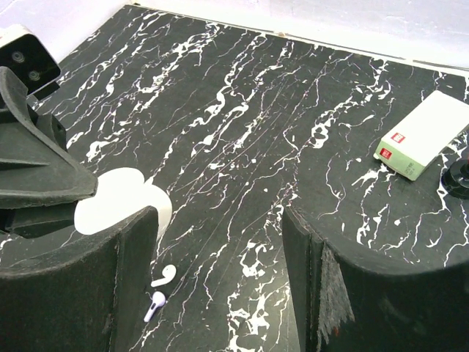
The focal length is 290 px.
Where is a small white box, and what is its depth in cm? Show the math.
Pixel: (423, 144)
Edge pixels: (406, 116), (440, 150)
Size in the image = √((440 − 406)² + (150 − 116)²) = 48 px
Real size ≈ 5.6 cm
Depth = focal length × real size ÷ size in the image = 290 × 5.6 ÷ 48 = 33.8 cm
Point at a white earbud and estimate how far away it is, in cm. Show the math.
Pixel: (164, 275)
Edge pixels: (157, 286), (174, 266)
Size in the image = √((174 − 157)² + (286 − 266)²) = 26 px
Real size ≈ 2.9 cm
Depth = focal length × real size ÷ size in the image = 290 × 2.9 ÷ 26 = 32.3 cm
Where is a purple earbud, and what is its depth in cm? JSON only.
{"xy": [154, 305], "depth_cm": 31.7}
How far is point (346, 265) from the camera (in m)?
0.07
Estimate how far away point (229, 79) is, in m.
0.49
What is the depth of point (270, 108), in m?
0.44
